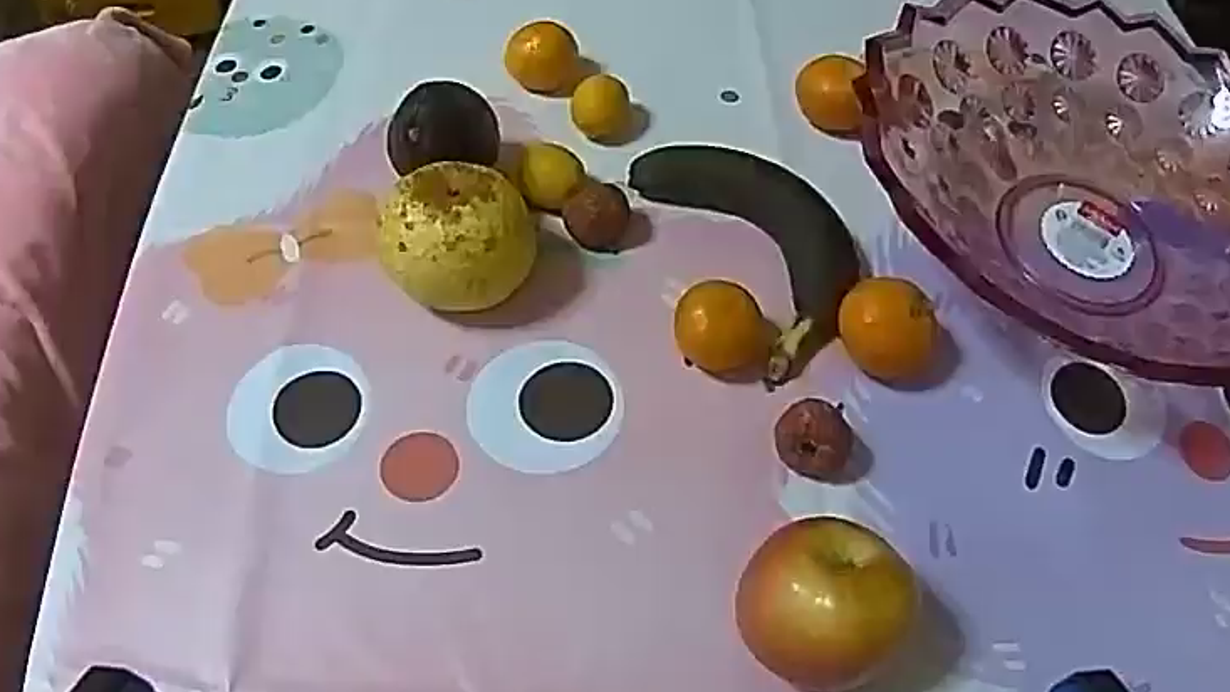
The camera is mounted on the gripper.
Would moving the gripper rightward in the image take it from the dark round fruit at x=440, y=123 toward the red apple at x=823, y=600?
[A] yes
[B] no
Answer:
A
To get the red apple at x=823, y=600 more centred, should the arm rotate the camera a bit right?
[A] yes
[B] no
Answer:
A
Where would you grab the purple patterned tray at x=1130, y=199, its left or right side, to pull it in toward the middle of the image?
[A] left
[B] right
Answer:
A
